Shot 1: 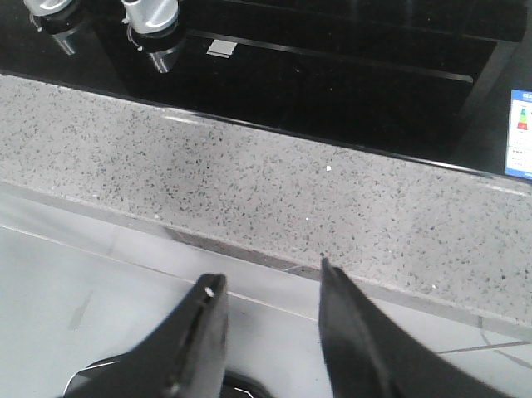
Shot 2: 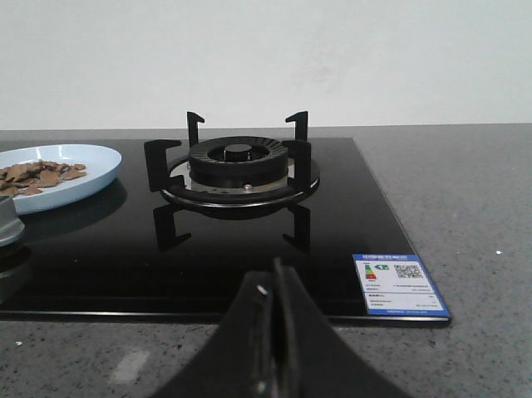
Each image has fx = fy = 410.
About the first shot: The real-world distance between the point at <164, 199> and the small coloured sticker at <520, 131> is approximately 24 cm.
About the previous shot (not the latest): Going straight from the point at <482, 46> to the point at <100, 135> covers 29 cm.
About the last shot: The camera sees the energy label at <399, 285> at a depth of 26 cm.
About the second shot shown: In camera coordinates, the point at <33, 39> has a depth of 68 cm.
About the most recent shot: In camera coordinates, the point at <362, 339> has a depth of 23 cm.
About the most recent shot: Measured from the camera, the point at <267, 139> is 49 cm away.
